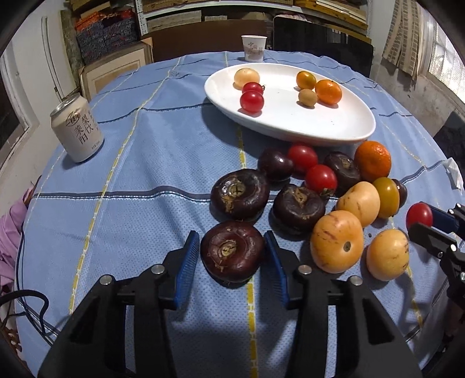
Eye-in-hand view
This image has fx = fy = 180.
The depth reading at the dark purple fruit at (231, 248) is 105mm.
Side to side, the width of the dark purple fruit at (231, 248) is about 40mm.
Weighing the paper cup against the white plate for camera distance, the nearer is the white plate.
